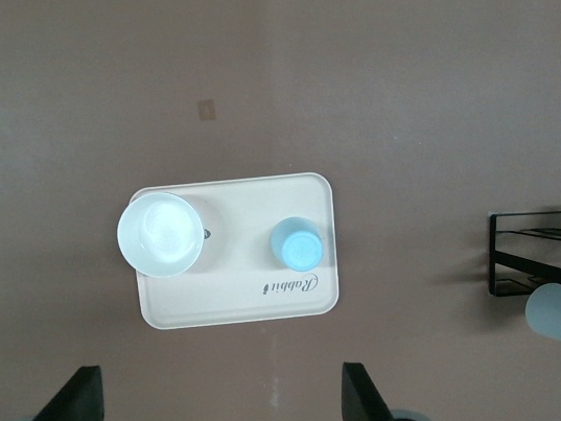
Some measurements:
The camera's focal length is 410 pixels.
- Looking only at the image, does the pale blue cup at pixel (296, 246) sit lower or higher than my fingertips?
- Higher.
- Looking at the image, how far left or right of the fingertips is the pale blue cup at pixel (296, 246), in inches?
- Right: 2.8 in.
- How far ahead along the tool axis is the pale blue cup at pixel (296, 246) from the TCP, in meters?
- 0.371 m.
